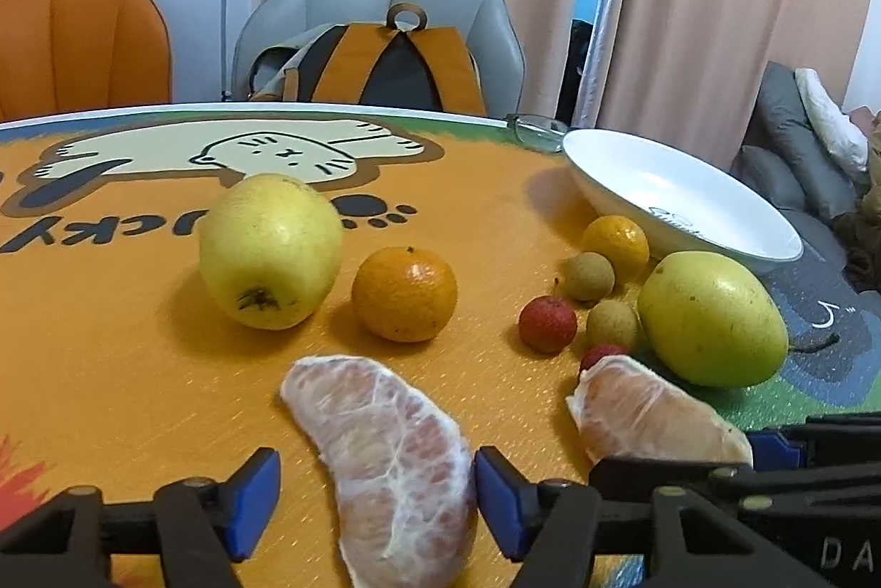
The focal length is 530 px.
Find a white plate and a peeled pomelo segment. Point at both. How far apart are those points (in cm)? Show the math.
White plate: pixel (687, 206), depth ≈ 38.4 cm
Peeled pomelo segment: pixel (395, 457), depth ≈ 14.8 cm
Offset across the image ≈ 29.5 cm
Depth offset = 38.4 − 14.8 = 23.6 cm
Total distance = √(offset across the image² + depth offset²) = √(29.5² + 23.6²) = 37.8 cm
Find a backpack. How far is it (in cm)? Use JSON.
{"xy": [391, 65], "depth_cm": 70.8}
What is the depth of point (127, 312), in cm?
22.5
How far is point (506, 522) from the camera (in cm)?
10.7
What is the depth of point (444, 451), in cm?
14.4
